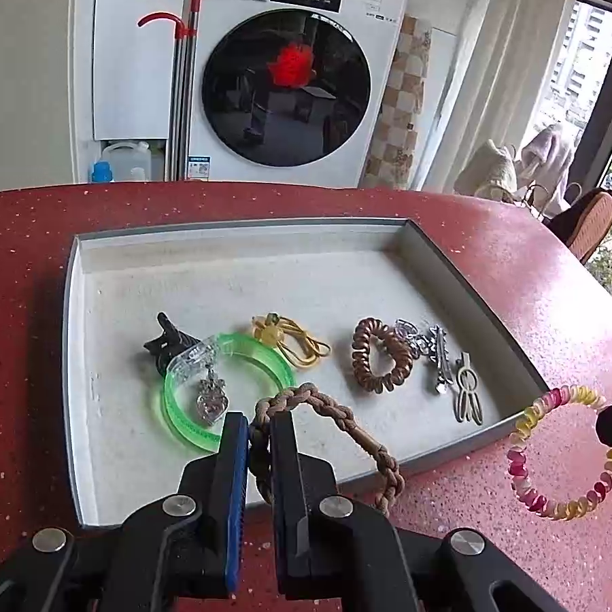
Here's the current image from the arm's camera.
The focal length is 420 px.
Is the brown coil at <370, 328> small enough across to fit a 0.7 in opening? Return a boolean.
False

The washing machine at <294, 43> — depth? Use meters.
0.977 m.

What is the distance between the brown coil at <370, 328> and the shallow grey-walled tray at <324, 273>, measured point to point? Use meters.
0.083 m.

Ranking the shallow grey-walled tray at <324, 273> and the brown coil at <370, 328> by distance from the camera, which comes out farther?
The shallow grey-walled tray.

